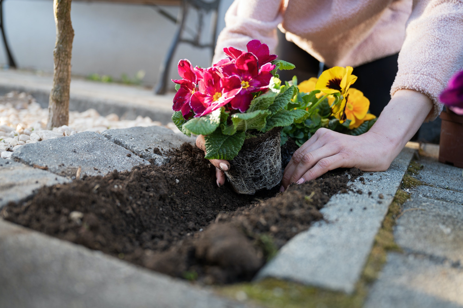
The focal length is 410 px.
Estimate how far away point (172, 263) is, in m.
0.501
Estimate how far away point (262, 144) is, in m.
0.748
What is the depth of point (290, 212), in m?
0.591
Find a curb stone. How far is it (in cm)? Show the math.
Position in the image: (339, 234)
Endpoints: (295, 279), (413, 150)
Size in the image = √((413 - 295)² + (279 - 150)²) = 175 px
Real size ≈ 23.0 cm
Depth = focal length × real size / size in the image = 410 × 23.0 / 175 = 53.9 cm
